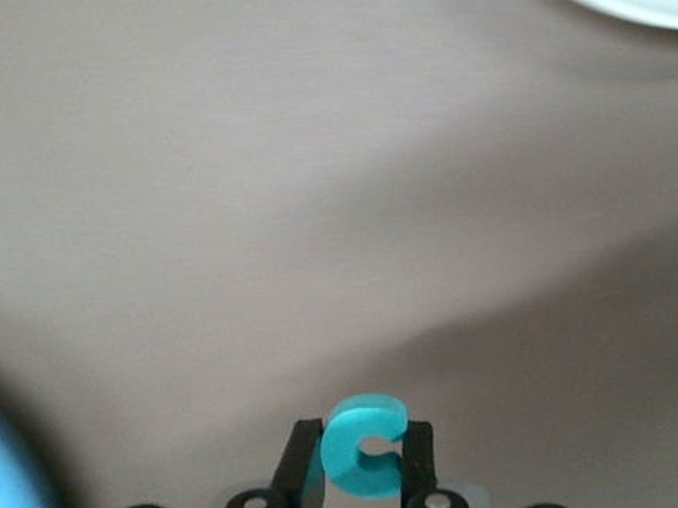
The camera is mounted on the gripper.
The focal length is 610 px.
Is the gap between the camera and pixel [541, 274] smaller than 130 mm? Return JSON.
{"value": false}

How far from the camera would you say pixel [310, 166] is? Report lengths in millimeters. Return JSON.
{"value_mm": 227}

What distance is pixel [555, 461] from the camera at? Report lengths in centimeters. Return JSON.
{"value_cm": 23.4}

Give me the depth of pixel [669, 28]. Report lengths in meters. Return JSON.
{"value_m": 0.194}

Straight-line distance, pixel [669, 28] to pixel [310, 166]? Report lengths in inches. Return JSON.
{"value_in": 5.3}

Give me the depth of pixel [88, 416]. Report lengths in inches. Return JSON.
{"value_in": 10.5}

